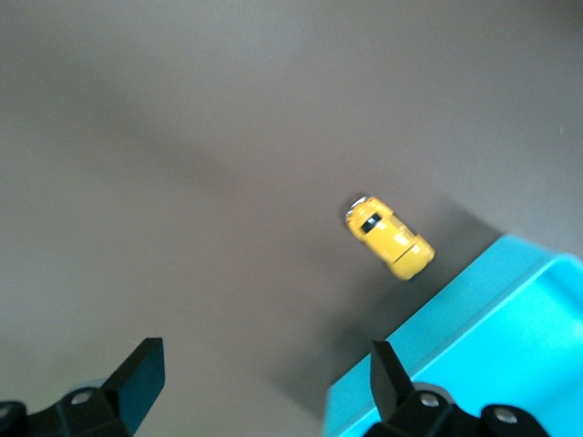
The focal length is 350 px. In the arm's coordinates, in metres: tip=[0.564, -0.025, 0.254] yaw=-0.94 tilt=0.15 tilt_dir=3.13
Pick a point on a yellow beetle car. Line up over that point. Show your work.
Yellow beetle car: at (371, 220)
Where the gripper would land: (302, 219)
Gap right in the picture ≈ 0.076 m
Gap up in the picture ≈ 0.007 m
Picture right, in the arm's axes = (cos(yaw), sin(yaw)) = (cos(-0.94), sin(-0.94)) = (0.590, -0.808)
Picture up, in the arm's axes = (-sin(yaw), cos(yaw)) = (0.808, 0.590)
Move = gap right · picture right + gap up · picture up = 0.076 · (0.590, -0.808) + 0.007 · (0.808, 0.590) = (0.050, -0.057) m
Target = tip + move = (0.564, -0.025) + (0.050, -0.057) = (0.614, -0.082) m
Distance to move = √(0.050² + (-0.057)²) = 0.076 m
Lined up before moving (within 0.02 m)? 0.076 ≥ 0.02, so no
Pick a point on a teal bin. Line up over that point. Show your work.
Teal bin: at (496, 339)
Where the gripper would land: (302, 219)
Gap right in the picture ≈ 0.240 m
Gap up in the picture ≈ -0.149 m
Picture right, in the arm's axes = (cos(yaw), sin(yaw)) = (cos(-0.94), sin(-0.94)) = (0.590, -0.808)
Picture up, in the arm's axes = (-sin(yaw), cos(yaw)) = (0.808, 0.590)
Move = gap right · picture right + gap up · picture up = 0.240 · (0.590, -0.808) + (-0.149) · (0.808, 0.590) = (0.021, -0.282) m
Target = tip + move = (0.564, -0.025) + (0.021, -0.282) = (0.585, -0.307) m
Distance to move = √(0.021² + (-0.282)²) = 0.283 m
Lined up before moving (within 0.02 m)? 0.283 ≥ 0.02, so no
